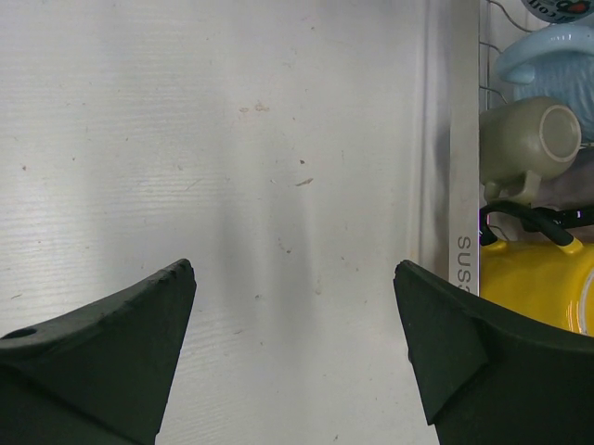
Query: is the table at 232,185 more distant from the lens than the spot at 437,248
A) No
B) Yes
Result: A) No
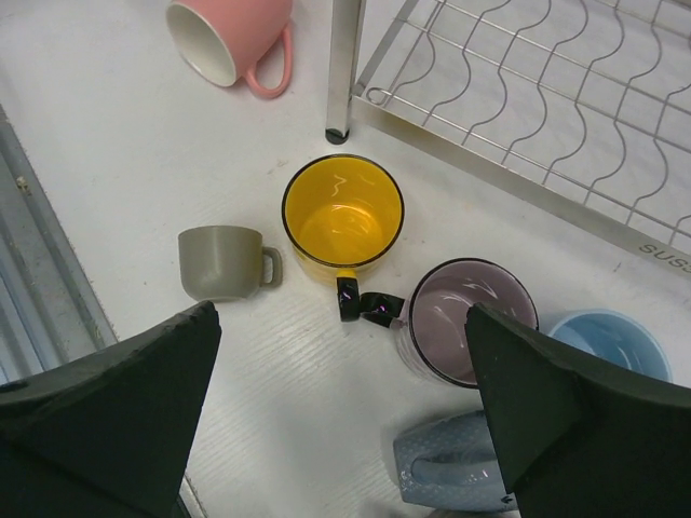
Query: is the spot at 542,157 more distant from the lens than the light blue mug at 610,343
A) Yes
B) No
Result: A) Yes
